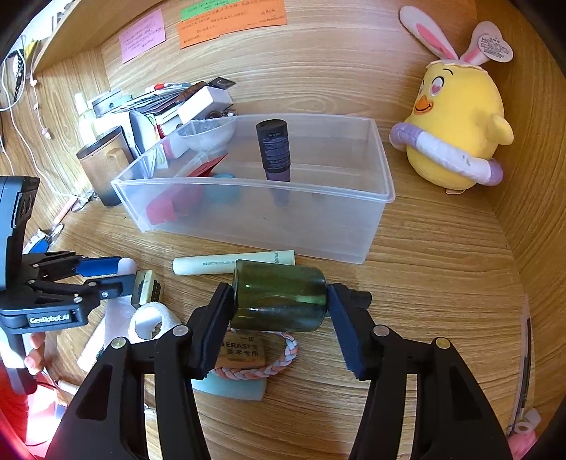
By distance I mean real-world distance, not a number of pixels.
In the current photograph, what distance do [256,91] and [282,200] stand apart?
0.971 feet

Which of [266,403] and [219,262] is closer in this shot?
[266,403]

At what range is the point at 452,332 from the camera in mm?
116

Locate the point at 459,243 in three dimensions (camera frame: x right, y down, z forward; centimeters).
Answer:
(18.7, 0.9, 16.9)

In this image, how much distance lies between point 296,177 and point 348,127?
0.092 m

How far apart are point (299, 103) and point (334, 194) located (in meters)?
0.282

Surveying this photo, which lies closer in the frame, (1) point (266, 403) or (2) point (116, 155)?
(1) point (266, 403)

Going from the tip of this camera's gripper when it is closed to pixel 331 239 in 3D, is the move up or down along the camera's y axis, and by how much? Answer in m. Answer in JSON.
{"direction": "up", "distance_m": 0.033}

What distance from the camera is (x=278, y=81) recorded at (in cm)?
30.3

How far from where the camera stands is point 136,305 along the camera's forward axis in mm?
140

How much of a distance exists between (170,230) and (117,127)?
0.684ft

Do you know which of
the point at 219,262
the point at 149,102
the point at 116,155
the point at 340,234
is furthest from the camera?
the point at 149,102

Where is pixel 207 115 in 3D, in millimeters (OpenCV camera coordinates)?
(-124, -207, 323)

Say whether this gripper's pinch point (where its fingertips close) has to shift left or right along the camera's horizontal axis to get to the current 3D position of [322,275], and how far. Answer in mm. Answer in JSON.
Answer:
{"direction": "right", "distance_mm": 24}

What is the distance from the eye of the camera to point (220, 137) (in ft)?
0.952

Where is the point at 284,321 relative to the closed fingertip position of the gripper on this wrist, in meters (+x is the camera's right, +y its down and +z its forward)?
(0.002, 0.010, -0.019)

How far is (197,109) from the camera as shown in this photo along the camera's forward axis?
29.7cm

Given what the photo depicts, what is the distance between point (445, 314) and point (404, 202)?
136 mm

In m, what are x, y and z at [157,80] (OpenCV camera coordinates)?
(-0.263, -0.334, 0.328)

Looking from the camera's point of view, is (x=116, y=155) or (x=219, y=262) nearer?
(x=219, y=262)

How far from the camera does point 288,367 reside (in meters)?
0.124

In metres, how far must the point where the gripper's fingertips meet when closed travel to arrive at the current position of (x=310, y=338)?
0.040

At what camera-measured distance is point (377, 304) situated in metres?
0.146

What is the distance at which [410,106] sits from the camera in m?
0.264

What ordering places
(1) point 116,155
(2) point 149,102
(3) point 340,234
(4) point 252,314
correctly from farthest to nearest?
(2) point 149,102 > (1) point 116,155 > (3) point 340,234 > (4) point 252,314

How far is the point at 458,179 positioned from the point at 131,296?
1.113 ft

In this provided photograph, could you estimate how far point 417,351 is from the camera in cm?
6.3
